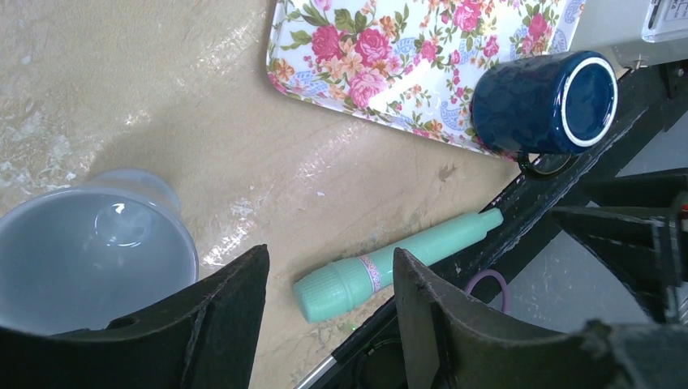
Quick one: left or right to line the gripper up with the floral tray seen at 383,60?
Right

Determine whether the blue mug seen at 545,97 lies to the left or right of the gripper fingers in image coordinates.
Right

